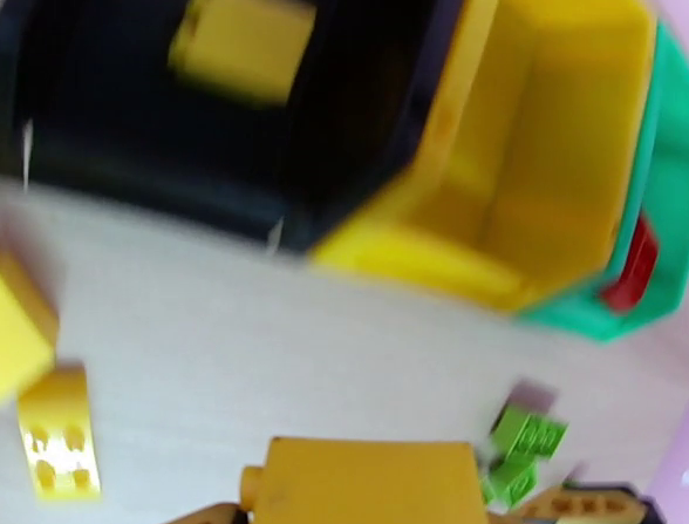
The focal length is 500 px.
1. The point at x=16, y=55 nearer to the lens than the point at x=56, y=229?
Yep
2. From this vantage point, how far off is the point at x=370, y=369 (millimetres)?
250 millimetres
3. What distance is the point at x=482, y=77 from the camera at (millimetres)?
238 millimetres
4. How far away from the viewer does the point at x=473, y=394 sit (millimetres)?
295 millimetres
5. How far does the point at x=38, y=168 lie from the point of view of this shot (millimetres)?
124 millimetres
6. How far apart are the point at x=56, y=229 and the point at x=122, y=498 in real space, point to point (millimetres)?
131 millimetres
